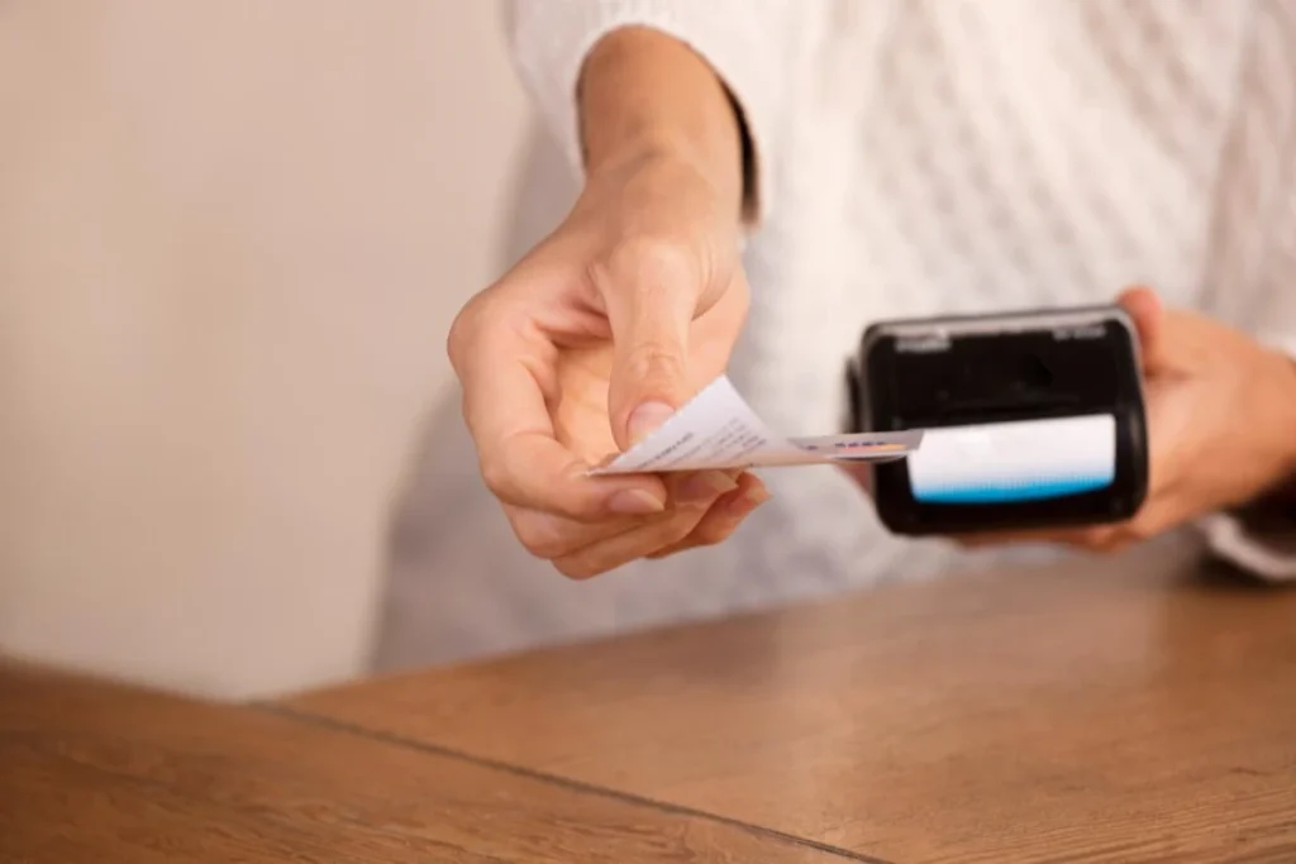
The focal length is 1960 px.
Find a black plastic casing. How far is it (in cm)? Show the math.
Pixel: (1003, 394)
Edge pixels: (849, 404), (1142, 404)
Span in the image = 1142 − 849 = 293 px
Actual span ≈ 9.4 cm
Distance = focal length × actual span / span in the image = 1960 × 9.4 / 293 = 62.9 cm
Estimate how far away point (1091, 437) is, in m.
0.619
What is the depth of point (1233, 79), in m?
0.833
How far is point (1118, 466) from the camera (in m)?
0.621
